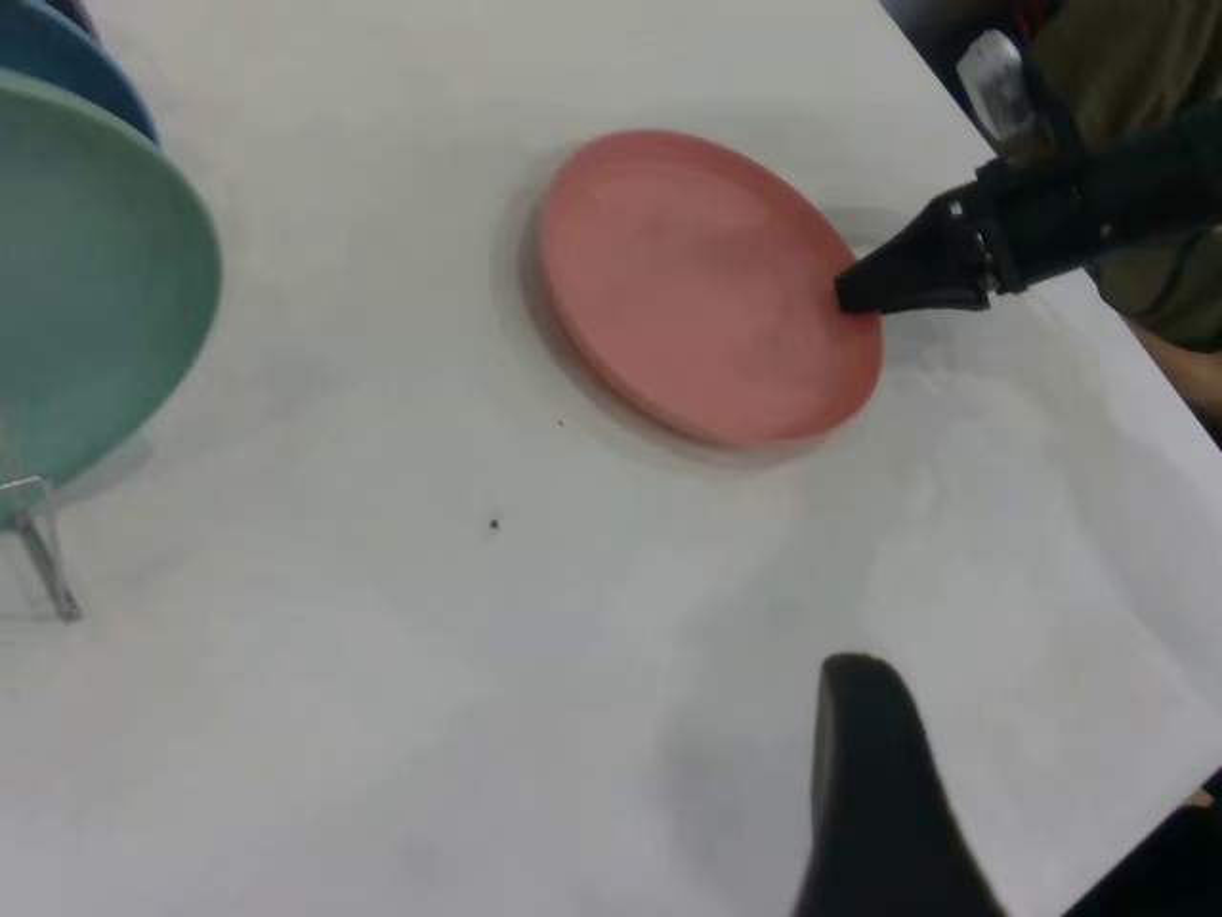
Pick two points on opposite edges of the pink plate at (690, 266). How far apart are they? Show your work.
Physical span ≈ 18.5 cm
Edge pixels: (572, 158), (837, 423)
Span in pixels = √((837 - 572)² + (423 - 158)²) = 375 px
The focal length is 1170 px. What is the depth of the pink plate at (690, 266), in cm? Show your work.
Depth = focal length · physical span / span in pixels = 1170 · 18.5 / 375 = 57.7 cm
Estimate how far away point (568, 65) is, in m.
0.66
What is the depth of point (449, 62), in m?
0.61
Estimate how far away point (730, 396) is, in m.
0.56
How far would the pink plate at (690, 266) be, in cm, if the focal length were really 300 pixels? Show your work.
Depth = focal length · physical span / span in pixels = 300 · 18.5 / 375 = 14.8 cm
